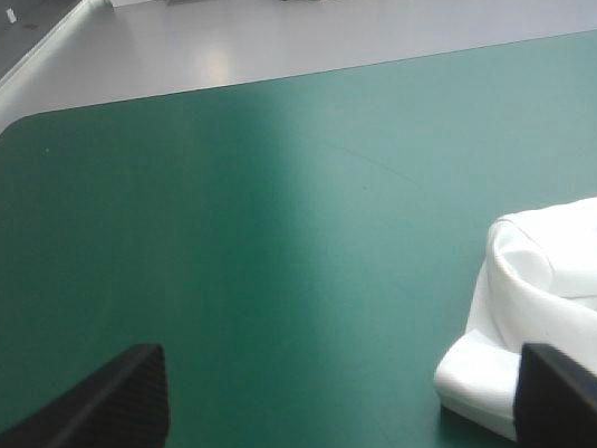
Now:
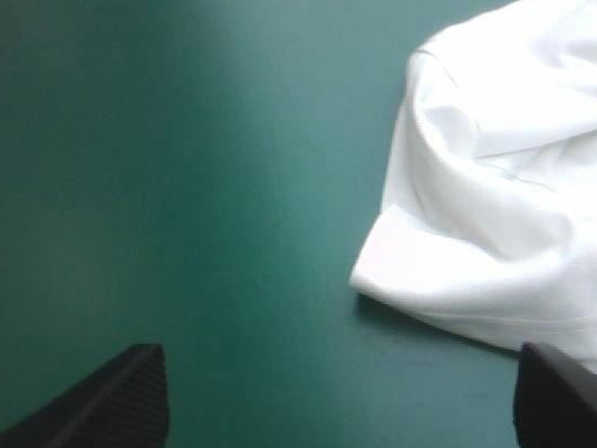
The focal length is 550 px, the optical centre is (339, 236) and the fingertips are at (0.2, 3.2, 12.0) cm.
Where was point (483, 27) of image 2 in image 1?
[555, 213]
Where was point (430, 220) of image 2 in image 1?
[509, 347]
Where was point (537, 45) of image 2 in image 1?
out of view
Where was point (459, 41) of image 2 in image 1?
[534, 219]
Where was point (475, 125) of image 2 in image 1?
[550, 267]
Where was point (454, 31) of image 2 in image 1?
[529, 214]
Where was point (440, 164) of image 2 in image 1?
[519, 294]
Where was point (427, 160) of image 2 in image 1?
[508, 293]
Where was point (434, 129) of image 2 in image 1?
[513, 266]
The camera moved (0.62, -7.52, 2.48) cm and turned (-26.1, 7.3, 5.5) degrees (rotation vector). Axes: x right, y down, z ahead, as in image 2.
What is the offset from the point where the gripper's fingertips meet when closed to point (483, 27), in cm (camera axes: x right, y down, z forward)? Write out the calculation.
Same point in image 1: (555, 213)
Lens distortion: small
With the camera's turn undone = (555, 213) rotated by (26.1, -7.3, -5.5) degrees = (485, -76)
Shift in y = -76 - 27 = -103 px
Pixels from centre = -76 - 236 = -312 px
Depth = (focal length · move down - pixels from centre · move ahead) / shift = (550 · (-7.52) - (-312) · 2.48) / (-103) = (-4136 - (-773.76)) / (-103) = -3362.24 / (-103) = 32.6 cm
Right of the camera = (x - centre x) · depth / focal length = (483 - 339) · 32.6 / 550 = 8.5 cm
Down from the camera = (y - centre y) · depth / focal length = (27 - 236) · 32.6 / 550 = -12.4 cm
From the fingertips = (right, down, depth) - fingertips = (8.5, -12.4, 32.6) - (0.2, 3.2, 12.0) = (8.3, -15.6, 20.6) cm
Between the fingers? no
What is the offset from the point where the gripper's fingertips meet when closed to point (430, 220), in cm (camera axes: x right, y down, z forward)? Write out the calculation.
Same point in image 1: (509, 347)
Lens distortion: small
With the camera's turn undone = (509, 347) rotated by (26.1, -7.3, -5.5) degrees = (434, 79)
Shift in y = 79 - 220 = -141 px
Pixels from centre = 79 - 236 = -157 px
Depth = (focal length · move down - pixels from centre · move ahead) / shift = (550 · (-7.52) - (-157) · 2.48) / (-141) = (-4136 - (-389.36)) / (-141) = -3746.64 / (-141) = 26.6 cm
Right of the camera = (x - centre x) · depth / focal length = (430 - 339) · 26.6 / 550 = 4.4 cm
Down from the camera = (y - centre y) · depth / focal length = (220 - 236) · 26.6 / 550 = -0.8 cm
From the fingertips = (right, down, depth) - fingertips = (4.4, -0.8, 26.6) - (0.2, 3.2, 12.0) = (4.2, -4.0, 14.6) cm
Between the fingers? no
